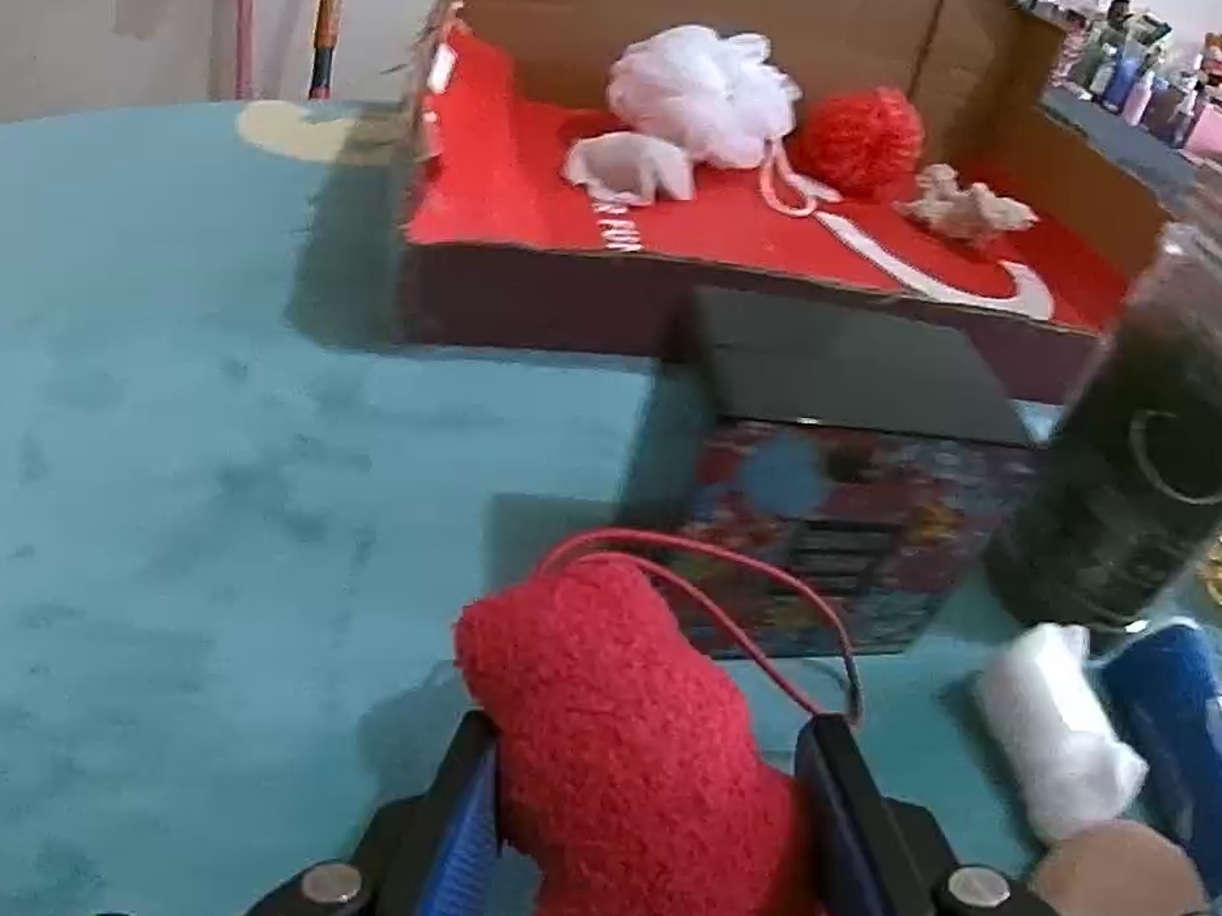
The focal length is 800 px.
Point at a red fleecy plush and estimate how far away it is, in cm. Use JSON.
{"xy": [668, 843], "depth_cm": 9.3}
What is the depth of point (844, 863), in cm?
8.6
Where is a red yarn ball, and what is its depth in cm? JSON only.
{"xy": [858, 140], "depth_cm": 37.7}
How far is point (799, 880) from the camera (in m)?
0.10
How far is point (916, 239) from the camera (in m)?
0.38
